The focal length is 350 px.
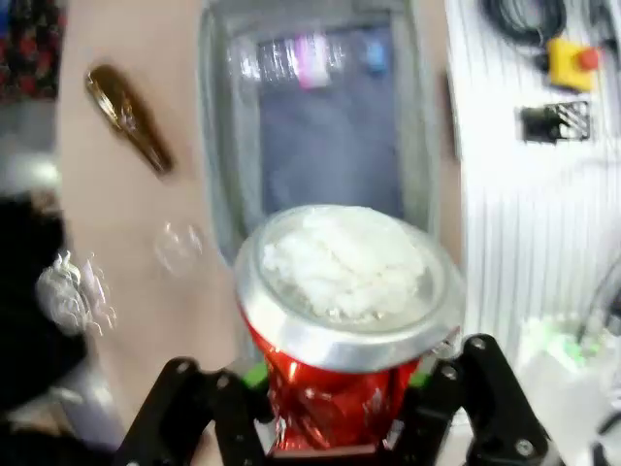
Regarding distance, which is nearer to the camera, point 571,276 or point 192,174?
point 192,174

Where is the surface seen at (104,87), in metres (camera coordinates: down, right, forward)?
(-0.203, -0.280, 0.386)

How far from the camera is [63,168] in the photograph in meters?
0.465

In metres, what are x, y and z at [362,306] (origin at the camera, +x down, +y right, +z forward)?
(0.018, 0.014, 0.093)

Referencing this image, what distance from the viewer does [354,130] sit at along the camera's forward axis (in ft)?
1.268

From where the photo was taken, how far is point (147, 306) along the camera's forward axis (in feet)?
1.568

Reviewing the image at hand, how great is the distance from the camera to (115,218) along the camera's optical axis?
462mm

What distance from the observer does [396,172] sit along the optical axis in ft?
1.259

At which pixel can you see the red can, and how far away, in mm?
[340,389], 92 mm

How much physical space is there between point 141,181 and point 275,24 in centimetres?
27.2

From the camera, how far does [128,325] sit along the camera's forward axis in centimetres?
49.2

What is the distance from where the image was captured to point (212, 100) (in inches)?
13.22

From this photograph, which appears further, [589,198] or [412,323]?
[589,198]

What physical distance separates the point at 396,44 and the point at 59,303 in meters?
0.665

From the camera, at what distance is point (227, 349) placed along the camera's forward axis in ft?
1.531

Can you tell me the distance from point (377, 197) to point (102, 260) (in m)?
0.417

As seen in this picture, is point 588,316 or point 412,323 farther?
point 588,316

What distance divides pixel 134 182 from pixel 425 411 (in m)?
0.475
